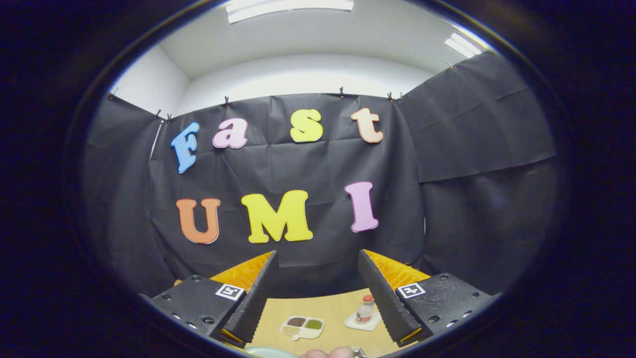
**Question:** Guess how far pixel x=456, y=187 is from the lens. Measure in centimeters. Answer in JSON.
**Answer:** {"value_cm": 63.0}

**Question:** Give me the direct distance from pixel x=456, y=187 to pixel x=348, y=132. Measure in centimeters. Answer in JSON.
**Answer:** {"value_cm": 71.2}

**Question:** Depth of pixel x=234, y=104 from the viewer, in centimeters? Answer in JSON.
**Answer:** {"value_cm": 76.6}

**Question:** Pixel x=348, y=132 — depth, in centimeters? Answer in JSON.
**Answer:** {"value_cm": 85.9}

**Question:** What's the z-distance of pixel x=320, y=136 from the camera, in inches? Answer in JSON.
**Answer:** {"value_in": 32.6}

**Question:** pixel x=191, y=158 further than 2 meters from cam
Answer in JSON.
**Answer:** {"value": false}

